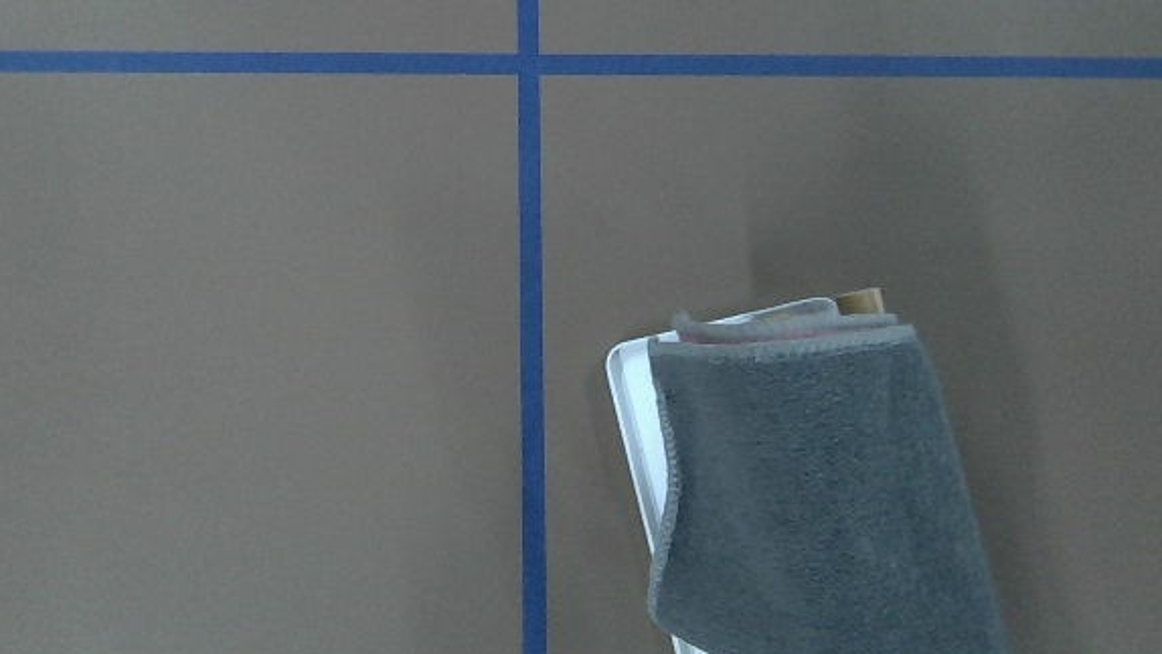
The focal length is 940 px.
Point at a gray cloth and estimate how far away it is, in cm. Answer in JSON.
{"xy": [822, 561], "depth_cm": 34.9}
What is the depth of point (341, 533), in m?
0.393
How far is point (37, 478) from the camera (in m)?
0.389
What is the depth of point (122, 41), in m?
0.405
